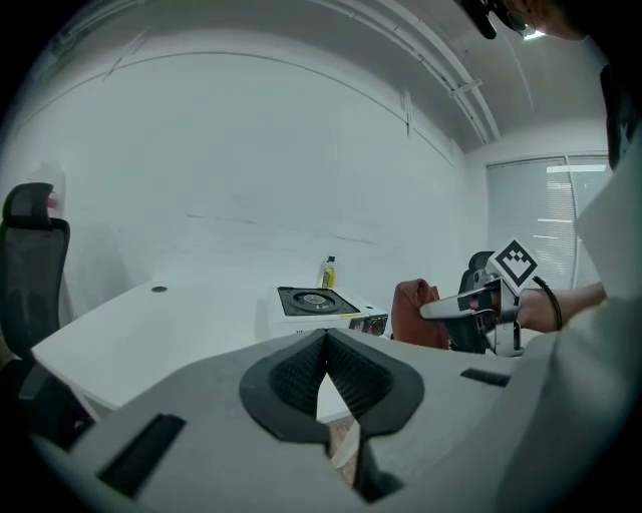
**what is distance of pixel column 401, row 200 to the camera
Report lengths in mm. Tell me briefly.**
Roughly 984 mm.

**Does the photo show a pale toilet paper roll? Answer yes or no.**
no

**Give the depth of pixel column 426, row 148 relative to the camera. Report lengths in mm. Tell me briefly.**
I'd estimate 1085 mm.

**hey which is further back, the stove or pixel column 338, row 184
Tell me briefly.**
Pixel column 338, row 184 sits farther back.

